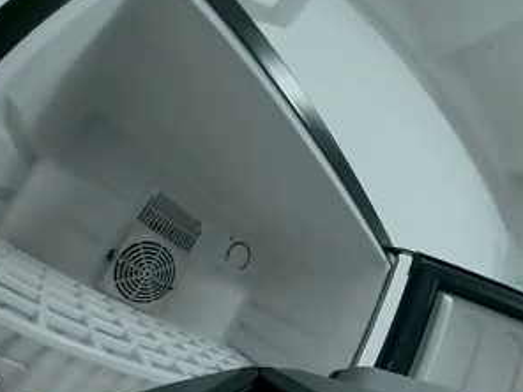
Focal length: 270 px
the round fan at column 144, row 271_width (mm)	80
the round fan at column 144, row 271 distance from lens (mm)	326
